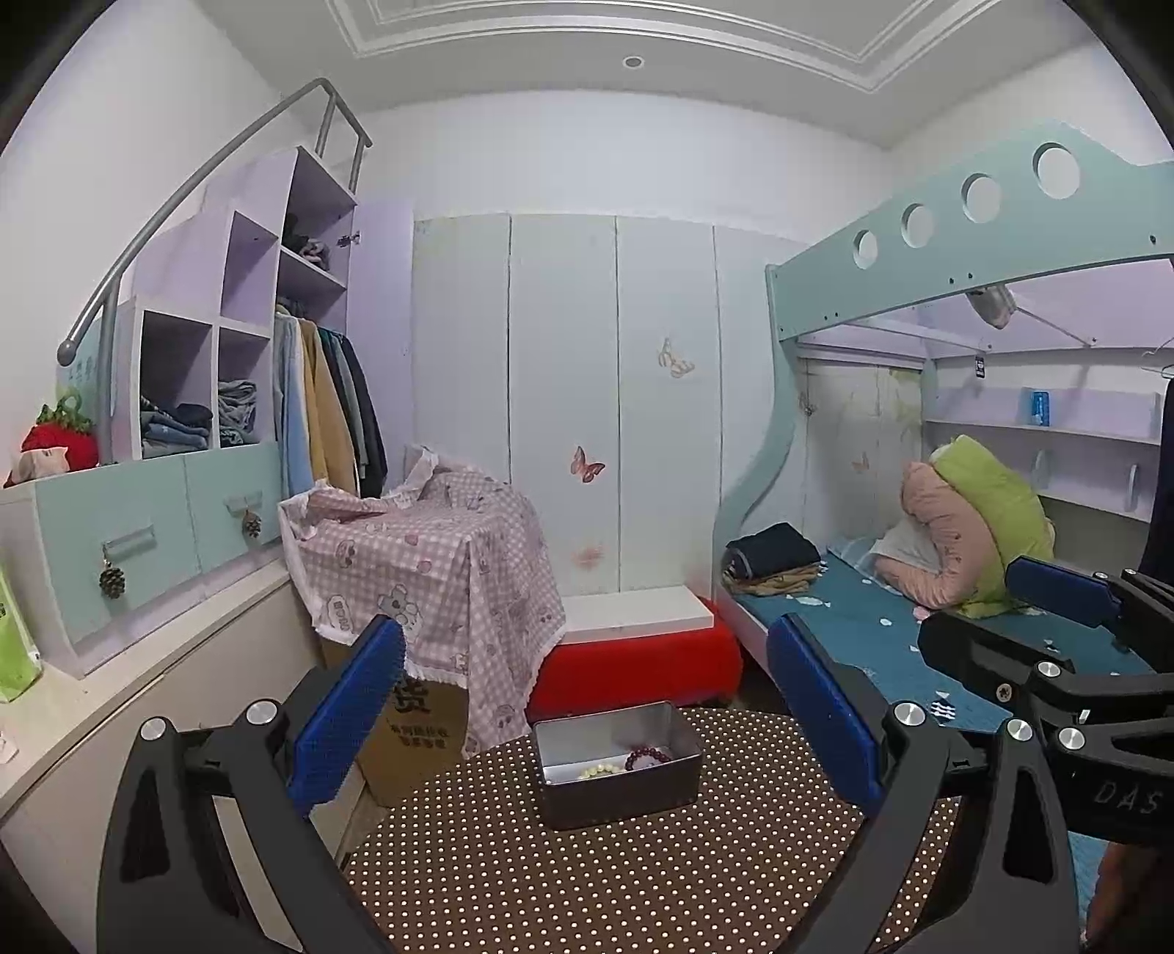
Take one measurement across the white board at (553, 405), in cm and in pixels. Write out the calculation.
Real span: about 40.0 cm
Endpoints: (509, 406), (618, 404)
Span in the image = sqrt((618 - 509)^2 + (406 - 404)^2) = 109 px
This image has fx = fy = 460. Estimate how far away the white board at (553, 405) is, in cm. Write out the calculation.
Depth = focal length * real span / span in the image = 460 * 40.0 / 109 = 168.8 cm
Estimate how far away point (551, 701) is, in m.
1.41
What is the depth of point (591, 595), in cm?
173.7
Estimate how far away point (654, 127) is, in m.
1.49
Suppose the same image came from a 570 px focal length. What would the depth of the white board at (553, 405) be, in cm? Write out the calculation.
Depth = focal length * real span / span in the image = 570 * 40.0 / 109 = 209.2 cm
